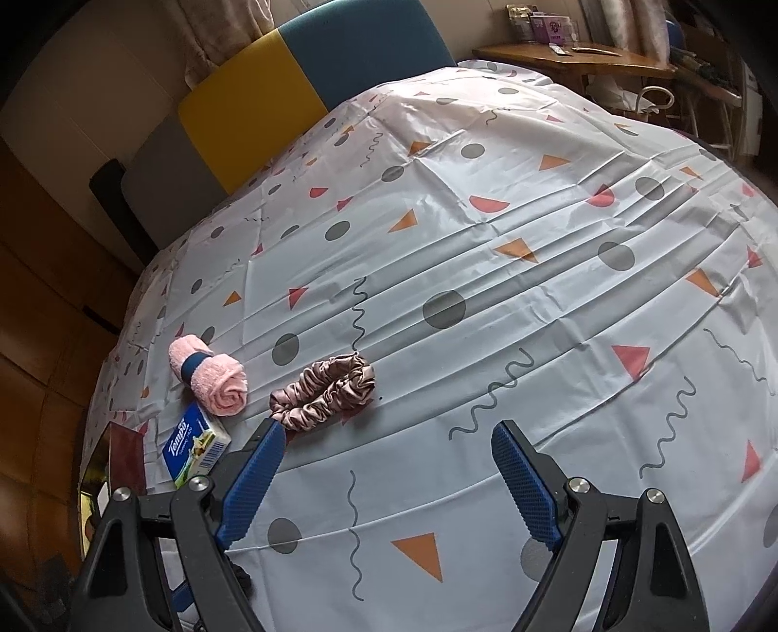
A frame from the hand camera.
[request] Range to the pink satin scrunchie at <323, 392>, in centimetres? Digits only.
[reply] 20.8
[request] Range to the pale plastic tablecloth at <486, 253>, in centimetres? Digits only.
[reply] 21.5
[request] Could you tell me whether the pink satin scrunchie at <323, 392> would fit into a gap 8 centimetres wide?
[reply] Yes
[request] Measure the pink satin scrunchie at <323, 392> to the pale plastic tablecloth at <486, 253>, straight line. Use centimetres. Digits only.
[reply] 16.0
